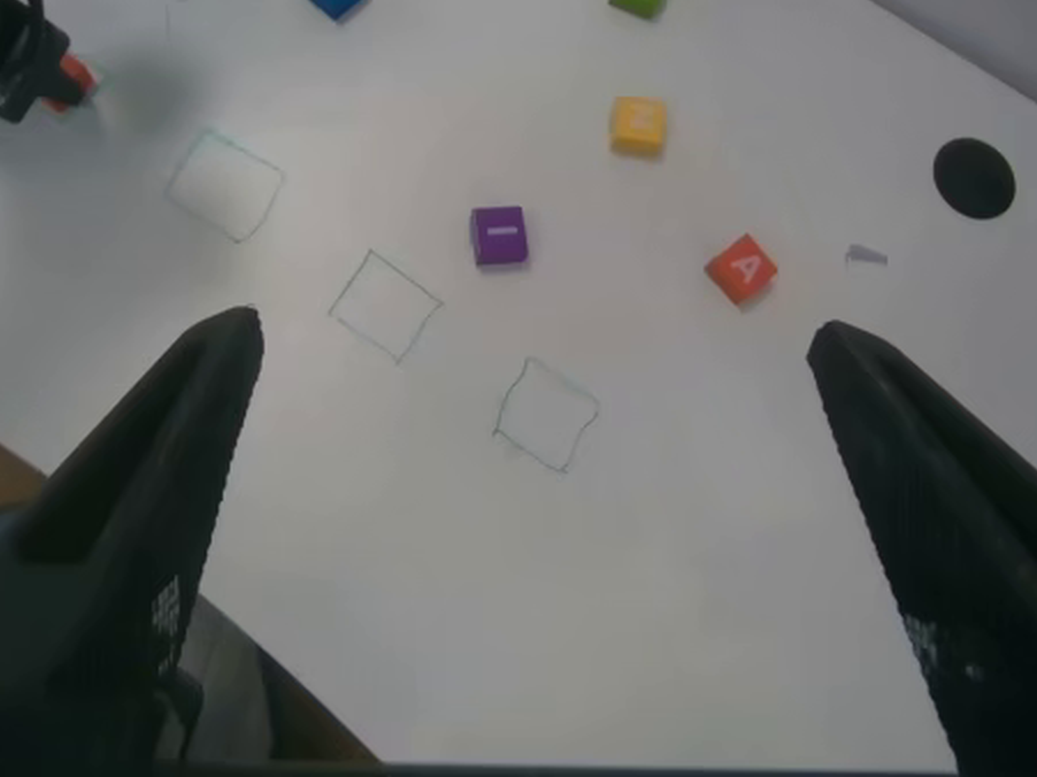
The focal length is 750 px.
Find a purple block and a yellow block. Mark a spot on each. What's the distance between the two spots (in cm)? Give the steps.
Purple block: pixel (500, 237), depth ≈ 42.9 cm
Yellow block: pixel (638, 113), depth ≈ 45.7 cm
Difference across the image ≈ 11.8 cm
Depth difference = 45.7 - 42.9 = 2.8 cm
Total distance = sqrt(difference across the image^2 + depth difference^2) = sqrt(11.8^2 + 2.8^2) = 12.1 cm
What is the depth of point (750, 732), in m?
0.401
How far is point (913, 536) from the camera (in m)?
0.098
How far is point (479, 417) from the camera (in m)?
0.422
